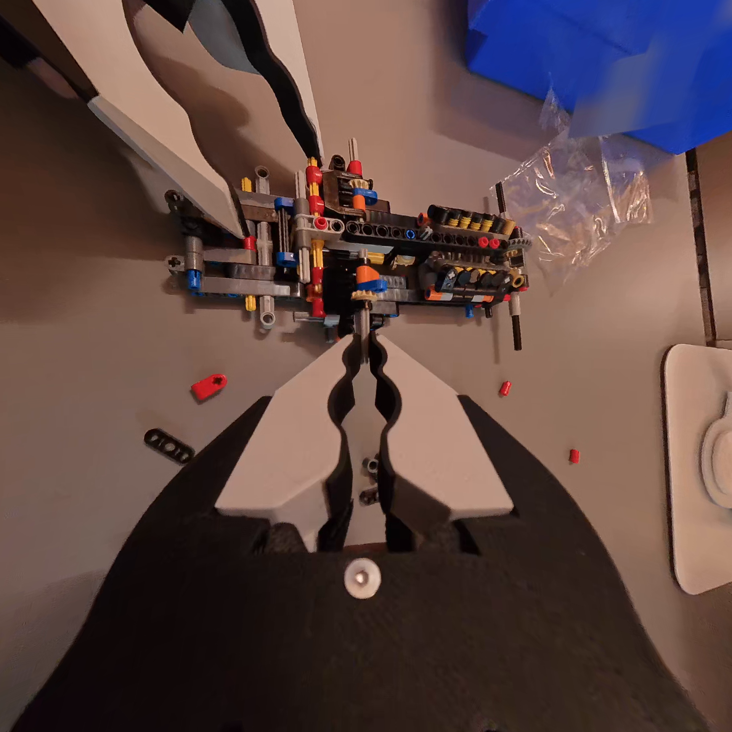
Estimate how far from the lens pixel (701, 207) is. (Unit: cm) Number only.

33.0

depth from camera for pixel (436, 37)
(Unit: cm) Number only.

22.1

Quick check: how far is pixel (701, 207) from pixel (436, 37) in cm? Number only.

33.5

